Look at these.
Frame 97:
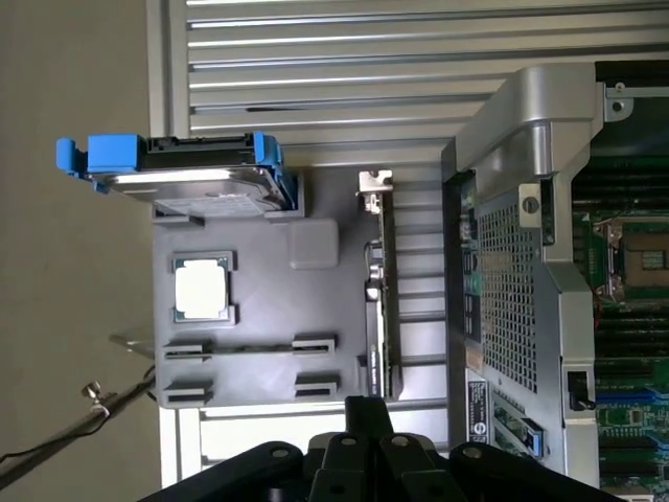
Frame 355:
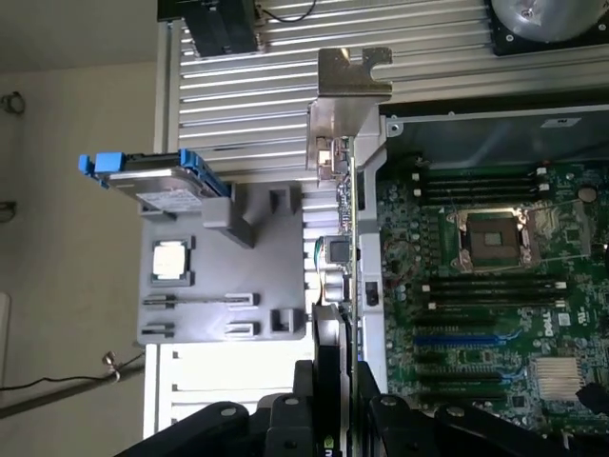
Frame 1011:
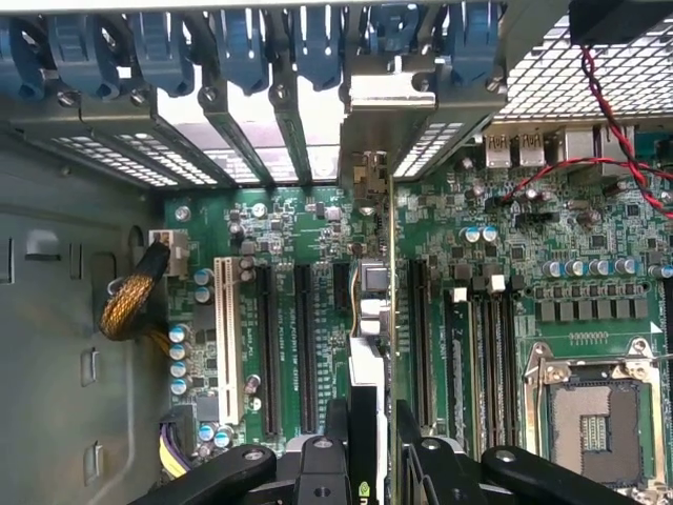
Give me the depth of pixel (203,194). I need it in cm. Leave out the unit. 22.8
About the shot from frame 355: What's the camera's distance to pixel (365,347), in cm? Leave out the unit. 29.6
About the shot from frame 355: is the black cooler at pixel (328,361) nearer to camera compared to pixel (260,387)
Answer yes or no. yes
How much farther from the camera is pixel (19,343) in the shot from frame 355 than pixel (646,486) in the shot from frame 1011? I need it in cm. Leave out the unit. 117.8
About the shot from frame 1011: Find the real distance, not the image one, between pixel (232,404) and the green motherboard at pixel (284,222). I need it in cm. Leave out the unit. 10.0
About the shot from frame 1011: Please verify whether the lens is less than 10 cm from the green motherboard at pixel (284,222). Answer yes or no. no
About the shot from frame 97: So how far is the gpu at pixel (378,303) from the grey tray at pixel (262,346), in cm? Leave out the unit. 12.4
